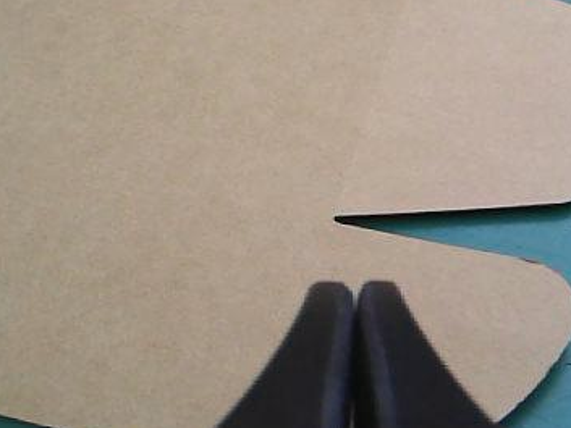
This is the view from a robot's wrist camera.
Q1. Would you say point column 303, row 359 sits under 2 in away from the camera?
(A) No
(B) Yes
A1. A

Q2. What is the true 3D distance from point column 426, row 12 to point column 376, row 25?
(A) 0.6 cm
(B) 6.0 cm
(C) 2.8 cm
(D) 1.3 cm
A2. C

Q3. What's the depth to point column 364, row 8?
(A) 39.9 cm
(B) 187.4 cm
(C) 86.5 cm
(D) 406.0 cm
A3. A

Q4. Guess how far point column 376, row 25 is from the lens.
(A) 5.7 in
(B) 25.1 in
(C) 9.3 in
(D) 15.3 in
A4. D

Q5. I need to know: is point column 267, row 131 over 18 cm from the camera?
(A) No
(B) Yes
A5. B

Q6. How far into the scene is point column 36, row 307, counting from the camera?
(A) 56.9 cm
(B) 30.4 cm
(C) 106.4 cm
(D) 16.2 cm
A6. B

